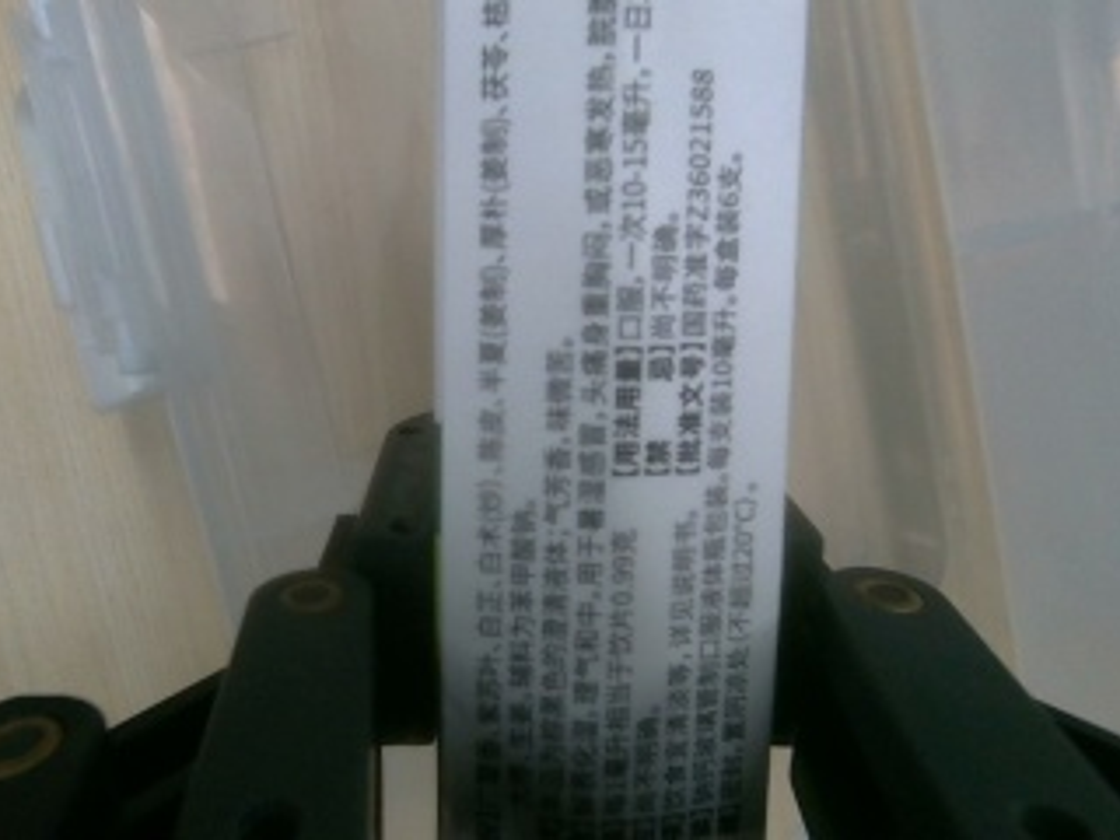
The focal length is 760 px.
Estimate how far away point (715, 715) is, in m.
0.073
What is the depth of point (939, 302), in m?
0.230
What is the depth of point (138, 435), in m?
0.215
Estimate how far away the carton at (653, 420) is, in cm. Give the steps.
Physical size ≈ 3.2 cm
Edge pixels: (439, 417), (789, 422)
Size in the image = sqrt((789 - 439)^2 + (422 - 417)^2) = 350 px
Depth = focal length * physical size / size in the image = 760 * 3.2 / 350 = 6.9 cm
